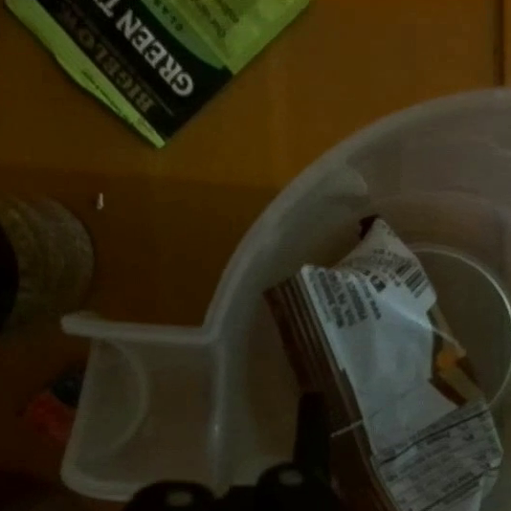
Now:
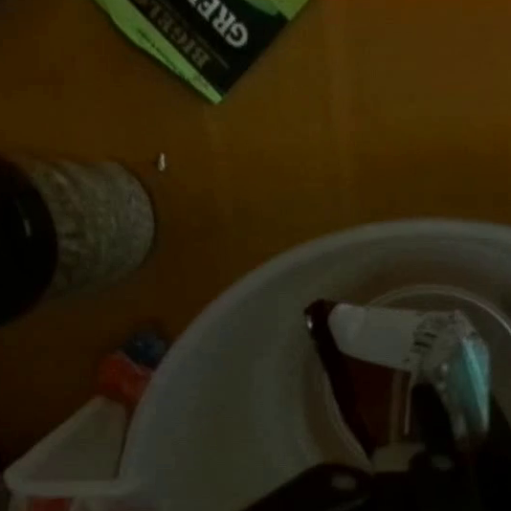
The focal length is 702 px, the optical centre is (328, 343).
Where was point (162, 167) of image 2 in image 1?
[100, 207]
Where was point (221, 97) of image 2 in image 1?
[164, 141]
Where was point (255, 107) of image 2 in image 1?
[198, 155]
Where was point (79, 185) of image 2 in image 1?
[30, 221]
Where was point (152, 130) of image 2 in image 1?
[92, 170]
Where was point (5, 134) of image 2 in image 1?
out of view
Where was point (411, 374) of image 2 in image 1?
moved
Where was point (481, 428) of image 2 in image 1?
on the gripper
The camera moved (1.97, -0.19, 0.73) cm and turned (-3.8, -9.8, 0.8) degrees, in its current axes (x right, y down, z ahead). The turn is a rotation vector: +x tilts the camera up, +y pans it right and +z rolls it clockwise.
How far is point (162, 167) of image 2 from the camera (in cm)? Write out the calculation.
Match in image 1: (100, 207)
Lens distortion: small
Corrected for the turn = (100, 207) rotated by (3.8, 9.8, -0.8) degrees = (223, 167)
Parallax in x = 223 − 162 = 61 px
Pixels from centre = 223 − 328 = -105 px
Depth = (focal length × move right − pixels from centre × move ahead) / parallax = (702 × 1.97 − (-105) × 0.73) / 61 = (1382.94 − (-76.65)) / 61 = 1459.59 / 61 = 23.9 cm
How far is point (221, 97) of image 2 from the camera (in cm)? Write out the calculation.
Match in image 1: (164, 141)
Lens distortion: small
Corrected for the turn = (164, 141) rotated by (3.8, 9.8, -0.8) degrees = (282, 97)
Parallax in x = 282 − 221 = 61 px
Pixels from centre = 282 − 328 = -46 px
Depth = (focal length × move right − pixels from centre × move ahead) / parallax = (702 × 1.97 − (-46) × 0.73) / 61 = (1382.94 − (-33.58)) / 61 = 1416.52 / 61 = 23.2 cm
